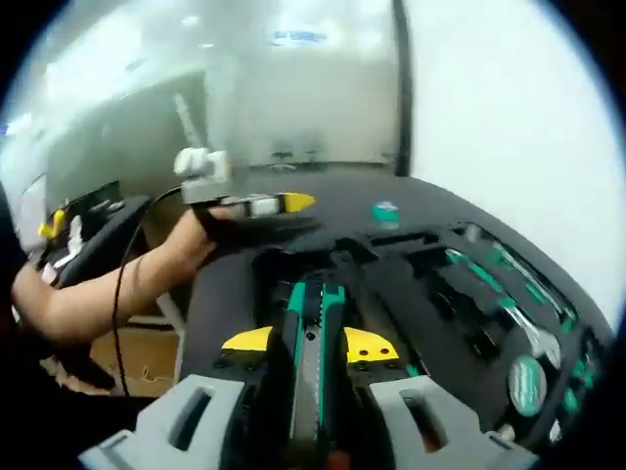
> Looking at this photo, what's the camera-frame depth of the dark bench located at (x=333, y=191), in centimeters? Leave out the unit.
51.4
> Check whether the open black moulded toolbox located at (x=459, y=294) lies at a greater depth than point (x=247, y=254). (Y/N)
N
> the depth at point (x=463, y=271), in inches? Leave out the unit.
6.9
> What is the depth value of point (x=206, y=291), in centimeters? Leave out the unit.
20.1
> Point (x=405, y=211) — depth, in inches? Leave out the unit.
15.6
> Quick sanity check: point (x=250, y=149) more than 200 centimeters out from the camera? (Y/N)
N
